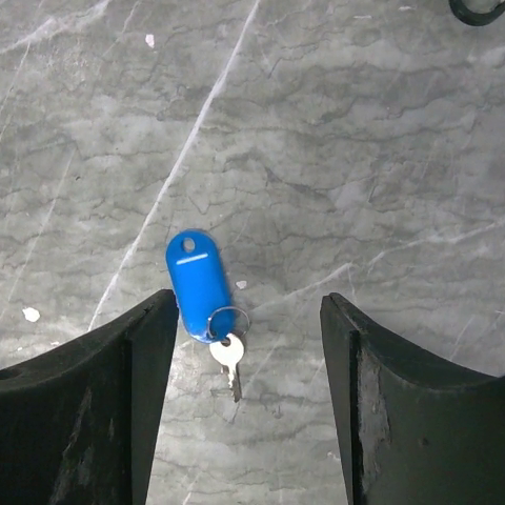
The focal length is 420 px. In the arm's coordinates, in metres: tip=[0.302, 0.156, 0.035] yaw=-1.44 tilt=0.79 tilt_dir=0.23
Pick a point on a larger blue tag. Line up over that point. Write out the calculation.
Larger blue tag: pixel (192, 253)
Going straight down, the gripper lands at: (264, 282)
Gap right in the picture ≈ -0.031 m
Gap up in the picture ≈ 0.013 m
Picture right, in the arm's axes = (cos(yaw), sin(yaw)) = (cos(-1.44), sin(-1.44)) = (0.130, -0.991)
Picture up, in the arm's axes = (-sin(yaw), cos(yaw)) = (0.991, 0.130)
Move = gap right × picture right + gap up × picture up = -0.031 × (0.130, -0.991) + 0.013 × (0.991, 0.130) = (0.009, 0.032) m
New position = tip + move = (0.302, 0.156) + (0.009, 0.032) = (0.311, 0.188) m
Length of the move = √(0.009² + 0.032²) = 0.033 m
Lined up already (within 0.02 m)? 0.033 ≥ 0.02, so no
